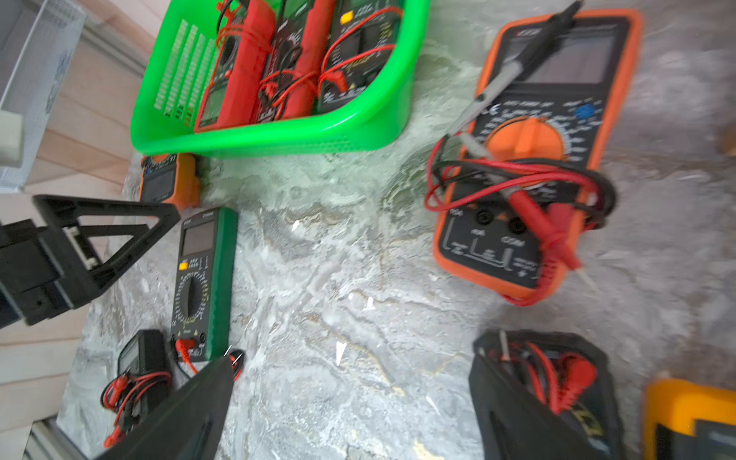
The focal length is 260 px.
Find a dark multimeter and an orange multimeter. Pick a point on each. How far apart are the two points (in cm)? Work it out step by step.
Dark multimeter: pixel (203, 289), depth: about 30.5 cm
Orange multimeter: pixel (170, 183), depth: about 36.5 cm
Gap in the image plane: about 15.2 cm
Depth gap = 36.5 - 30.5 = 6.0 cm
Straight-line distance = sqrt(gap in the image plane^2 + depth gap^2) = sqrt(15.2^2 + 6.0^2) = 16.3 cm
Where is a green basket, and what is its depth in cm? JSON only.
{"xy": [180, 40], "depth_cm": 36.0}
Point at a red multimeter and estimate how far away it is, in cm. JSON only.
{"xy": [228, 106], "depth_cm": 30.0}
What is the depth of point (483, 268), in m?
0.16
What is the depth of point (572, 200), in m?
0.15
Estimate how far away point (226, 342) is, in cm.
30.2
